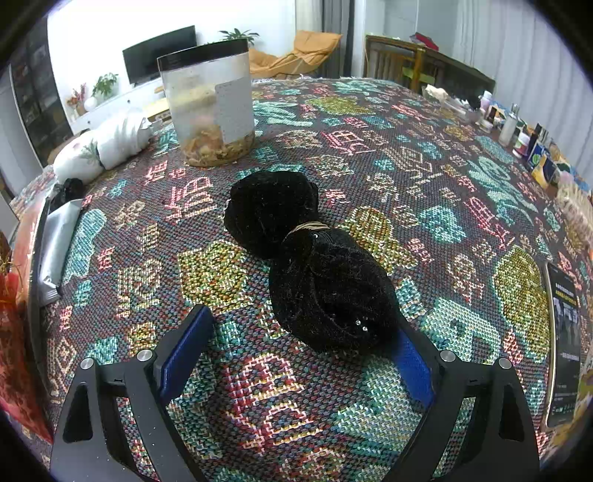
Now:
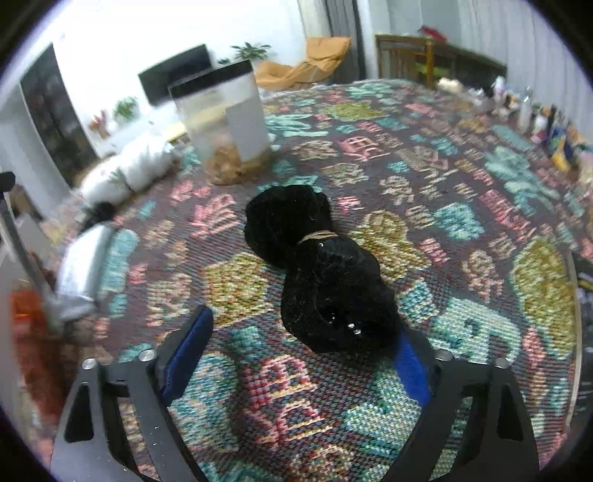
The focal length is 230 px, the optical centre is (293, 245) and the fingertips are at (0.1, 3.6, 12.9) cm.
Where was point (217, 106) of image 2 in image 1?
[206, 84]
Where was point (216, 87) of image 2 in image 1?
[207, 64]
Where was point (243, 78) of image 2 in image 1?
[236, 57]
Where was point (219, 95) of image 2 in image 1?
[209, 73]
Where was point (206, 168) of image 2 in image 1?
[184, 148]
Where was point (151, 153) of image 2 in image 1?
[128, 129]
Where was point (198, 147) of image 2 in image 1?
[179, 125]
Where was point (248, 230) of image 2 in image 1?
[232, 216]
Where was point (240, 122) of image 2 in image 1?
[228, 102]
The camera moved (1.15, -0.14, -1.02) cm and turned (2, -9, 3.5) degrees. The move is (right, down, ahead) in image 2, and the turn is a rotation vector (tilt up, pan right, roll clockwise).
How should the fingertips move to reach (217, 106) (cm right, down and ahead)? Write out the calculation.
Match in image 1: (206, 84)
Lens distortion: too large to triangulate
Estimated depth ≈ 16.4 cm
Right of the camera ≈ -6.6 cm
Down from the camera ≈ -12.1 cm
From the fingertips = (right, down, depth) - fingertips = (-6.6, -12.1, 16.4) - (0.1, 3.6, 12.9) = (-6.7, -15.7, 3.5) cm
Would the fingertips close on that exact spot? no
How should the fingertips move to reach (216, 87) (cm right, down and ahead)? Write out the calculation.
Match in image 1: (207, 64)
Lens distortion: too large to triangulate
Estimated depth ≈ 15.0 cm
Right of the camera ≈ -6.4 cm
Down from the camera ≈ -13.2 cm
From the fingertips = (right, down, depth) - fingertips = (-6.4, -13.2, 15.0) - (0.1, 3.6, 12.9) = (-6.5, -16.8, 2.1) cm
Would the fingertips close on that exact spot? no
